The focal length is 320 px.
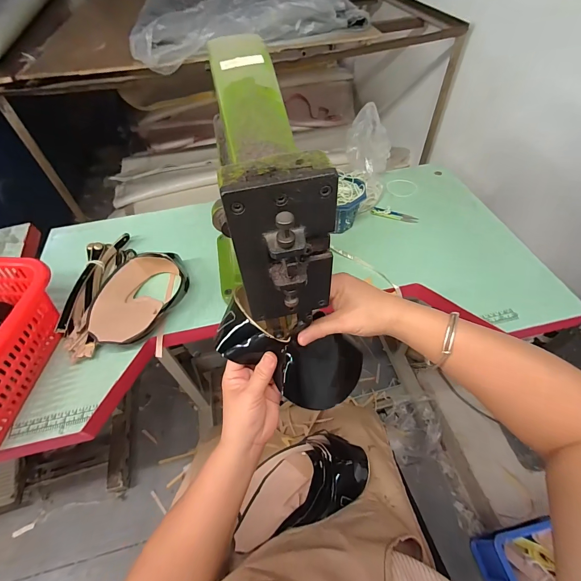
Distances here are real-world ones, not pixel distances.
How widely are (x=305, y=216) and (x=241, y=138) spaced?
0.348 feet

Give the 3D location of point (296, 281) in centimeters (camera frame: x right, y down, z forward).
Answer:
(0.5, -0.7, 24.6)

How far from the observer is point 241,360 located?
1.243ft

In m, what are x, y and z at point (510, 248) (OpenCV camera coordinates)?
(0.422, -0.081, 0.611)

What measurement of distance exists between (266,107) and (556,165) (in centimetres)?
94.4

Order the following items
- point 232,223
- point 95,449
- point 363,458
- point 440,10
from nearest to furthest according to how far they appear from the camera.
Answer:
point 232,223
point 363,458
point 95,449
point 440,10

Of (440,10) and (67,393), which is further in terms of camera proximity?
(440,10)

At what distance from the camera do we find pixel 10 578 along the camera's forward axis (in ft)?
2.881

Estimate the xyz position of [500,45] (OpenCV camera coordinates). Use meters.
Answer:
(0.623, -0.727, 0.943)

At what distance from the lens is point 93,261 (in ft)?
2.039

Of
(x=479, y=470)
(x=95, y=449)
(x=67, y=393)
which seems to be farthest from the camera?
(x=95, y=449)

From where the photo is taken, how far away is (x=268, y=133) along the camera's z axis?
27.4 centimetres

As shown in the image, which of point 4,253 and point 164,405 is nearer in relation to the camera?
point 4,253

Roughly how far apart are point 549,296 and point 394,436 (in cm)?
66.5

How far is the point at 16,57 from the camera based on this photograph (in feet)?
3.357

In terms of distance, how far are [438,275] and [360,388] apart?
2.273ft

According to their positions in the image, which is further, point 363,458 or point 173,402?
point 173,402

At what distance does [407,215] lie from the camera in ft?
2.337

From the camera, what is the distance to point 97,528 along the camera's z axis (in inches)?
37.90

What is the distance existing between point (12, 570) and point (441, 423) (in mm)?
1323

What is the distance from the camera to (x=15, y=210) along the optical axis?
133.2cm

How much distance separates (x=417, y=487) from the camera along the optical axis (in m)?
1.016

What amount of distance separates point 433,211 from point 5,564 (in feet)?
4.854
